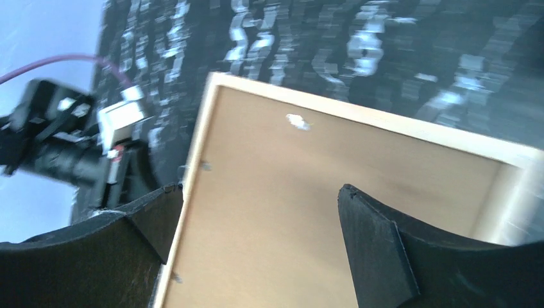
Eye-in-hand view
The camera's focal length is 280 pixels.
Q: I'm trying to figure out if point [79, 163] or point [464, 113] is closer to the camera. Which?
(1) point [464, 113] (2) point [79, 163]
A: (1) point [464, 113]
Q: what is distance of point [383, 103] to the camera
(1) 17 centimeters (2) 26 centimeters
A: (2) 26 centimeters
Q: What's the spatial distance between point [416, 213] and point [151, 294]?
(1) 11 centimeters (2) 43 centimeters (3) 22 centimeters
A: (3) 22 centimeters
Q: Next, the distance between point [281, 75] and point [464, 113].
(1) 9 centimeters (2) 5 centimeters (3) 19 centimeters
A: (3) 19 centimeters
